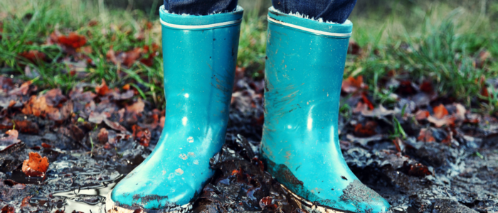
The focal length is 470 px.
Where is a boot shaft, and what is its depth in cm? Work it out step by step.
Pixel: (303, 79)
Opposite edges: (299, 140), (307, 20)
Span in the image = sqrt((307 - 299)^2 + (140 - 20)^2) = 120 px
Physical span ≈ 14.5 cm
Distance from the camera = focal length * physical span / span in the image = 470 * 14.5 / 120 = 56.8 cm
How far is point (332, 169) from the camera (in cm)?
56.8
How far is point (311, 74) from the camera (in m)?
0.559
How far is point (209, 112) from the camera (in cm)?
59.3
